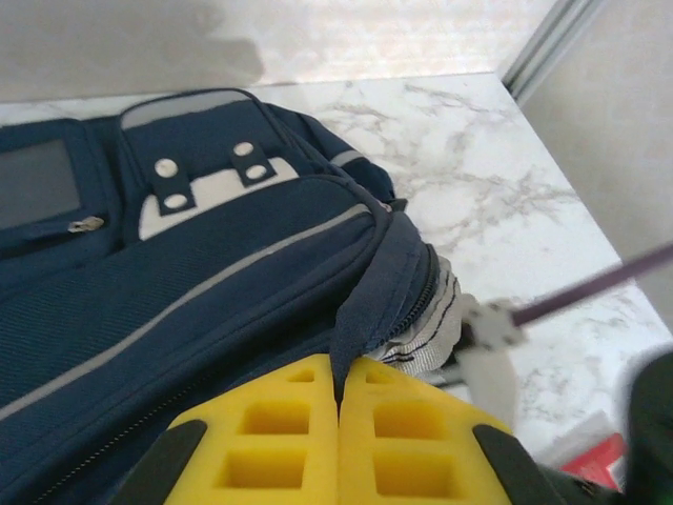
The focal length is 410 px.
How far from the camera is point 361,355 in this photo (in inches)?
3.50

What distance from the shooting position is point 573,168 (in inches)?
23.87

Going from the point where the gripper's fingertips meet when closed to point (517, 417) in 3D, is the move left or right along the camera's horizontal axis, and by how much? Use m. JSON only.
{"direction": "right", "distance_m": 0.170}

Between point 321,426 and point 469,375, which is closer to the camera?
point 321,426

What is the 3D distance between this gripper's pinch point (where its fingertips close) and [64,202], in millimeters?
304

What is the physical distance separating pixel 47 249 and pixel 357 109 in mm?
370

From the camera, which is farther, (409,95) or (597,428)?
(409,95)

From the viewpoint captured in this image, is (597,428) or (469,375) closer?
(469,375)

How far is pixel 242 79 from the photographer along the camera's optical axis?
1.577 feet

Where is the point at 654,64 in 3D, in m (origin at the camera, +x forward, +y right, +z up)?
(0.484, 0.379, 0.220)

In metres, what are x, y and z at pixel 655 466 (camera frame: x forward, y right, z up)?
(0.095, 0.075, -0.050)

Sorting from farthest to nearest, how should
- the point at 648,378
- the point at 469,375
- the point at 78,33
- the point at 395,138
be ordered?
the point at 395,138
the point at 78,33
the point at 469,375
the point at 648,378

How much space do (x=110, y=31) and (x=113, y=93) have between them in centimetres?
7.5

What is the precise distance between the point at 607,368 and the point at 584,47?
424 millimetres

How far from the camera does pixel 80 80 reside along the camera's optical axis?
411mm

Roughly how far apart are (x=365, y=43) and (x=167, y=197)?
0.322 metres

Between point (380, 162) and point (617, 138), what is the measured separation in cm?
32.8

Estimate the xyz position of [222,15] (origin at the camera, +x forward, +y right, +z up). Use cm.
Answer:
(40.3, -11.1, 23.2)

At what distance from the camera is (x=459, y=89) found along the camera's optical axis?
58.8 centimetres

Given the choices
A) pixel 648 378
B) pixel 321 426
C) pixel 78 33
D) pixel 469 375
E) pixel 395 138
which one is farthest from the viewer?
pixel 395 138

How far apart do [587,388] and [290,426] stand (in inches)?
17.49

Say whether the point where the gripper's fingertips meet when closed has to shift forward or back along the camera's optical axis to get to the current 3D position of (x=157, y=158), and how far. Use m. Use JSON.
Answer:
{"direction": "forward", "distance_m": 0.245}

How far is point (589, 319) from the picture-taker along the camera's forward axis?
45.4cm

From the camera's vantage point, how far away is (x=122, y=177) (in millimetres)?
335

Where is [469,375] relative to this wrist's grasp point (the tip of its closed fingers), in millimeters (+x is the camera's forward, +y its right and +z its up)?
(87, 59, -26)

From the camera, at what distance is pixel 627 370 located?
17.11 inches

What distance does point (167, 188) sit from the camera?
32.3cm
